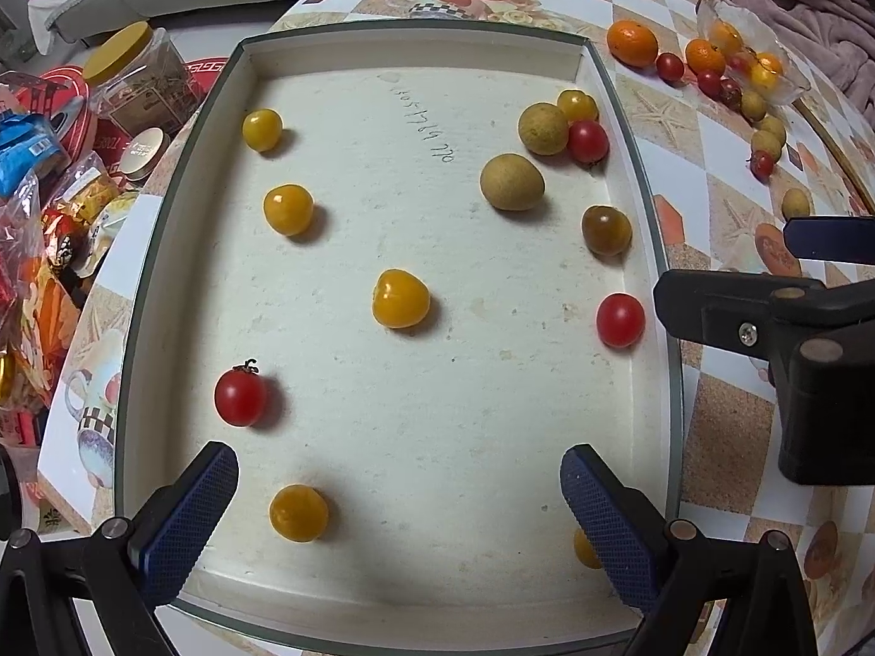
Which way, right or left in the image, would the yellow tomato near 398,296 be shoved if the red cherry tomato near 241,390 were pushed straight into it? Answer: right
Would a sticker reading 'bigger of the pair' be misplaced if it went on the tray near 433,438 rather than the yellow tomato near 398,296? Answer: no
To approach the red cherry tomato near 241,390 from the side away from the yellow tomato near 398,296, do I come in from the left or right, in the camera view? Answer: left
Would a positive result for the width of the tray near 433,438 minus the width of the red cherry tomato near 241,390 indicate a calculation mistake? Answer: no
